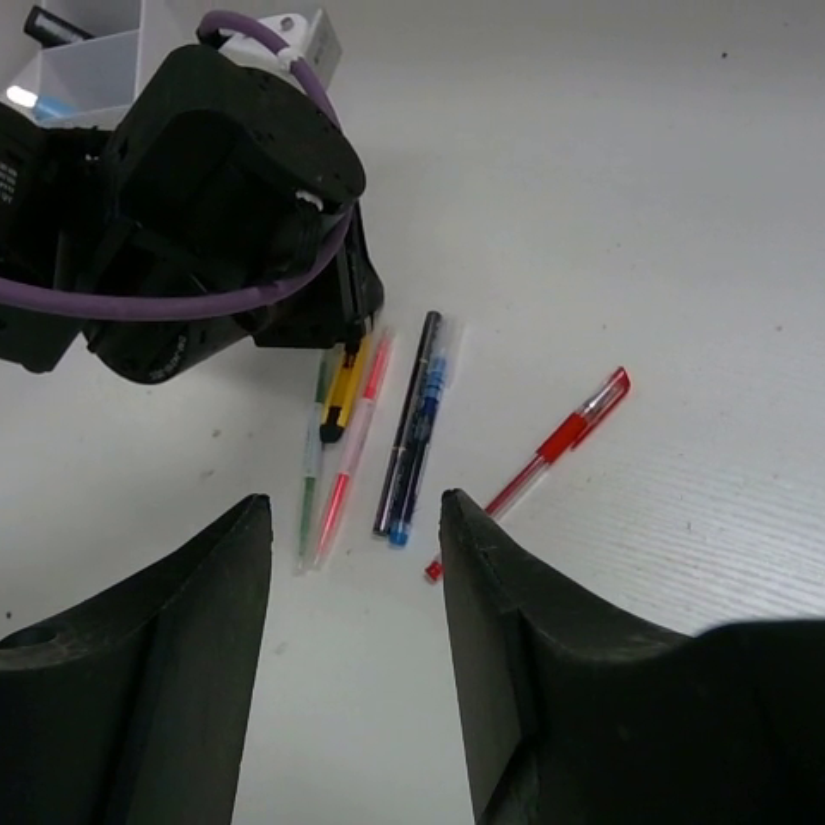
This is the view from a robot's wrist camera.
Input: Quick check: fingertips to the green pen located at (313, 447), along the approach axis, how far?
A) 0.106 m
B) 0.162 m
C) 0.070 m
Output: B
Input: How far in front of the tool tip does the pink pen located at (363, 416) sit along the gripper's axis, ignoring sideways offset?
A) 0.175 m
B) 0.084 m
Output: A
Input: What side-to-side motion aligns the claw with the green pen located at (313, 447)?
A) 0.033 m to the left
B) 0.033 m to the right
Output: A
